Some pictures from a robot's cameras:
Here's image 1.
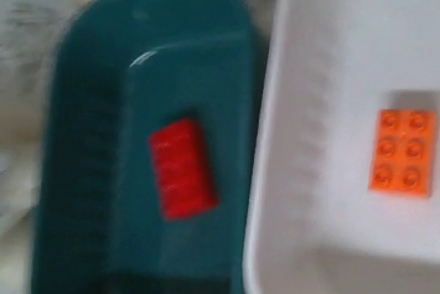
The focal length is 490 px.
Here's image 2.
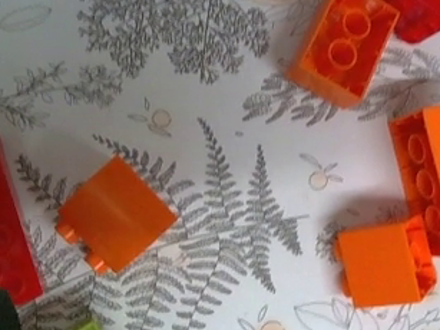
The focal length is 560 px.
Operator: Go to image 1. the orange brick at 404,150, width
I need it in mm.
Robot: Approximately 33 millimeters.
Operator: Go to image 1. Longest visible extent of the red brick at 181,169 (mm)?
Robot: Approximately 67 millimeters.
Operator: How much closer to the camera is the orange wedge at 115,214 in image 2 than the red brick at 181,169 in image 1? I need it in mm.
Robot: 139 millimeters.
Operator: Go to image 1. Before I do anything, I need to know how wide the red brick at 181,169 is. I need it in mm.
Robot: Approximately 38 millimeters.
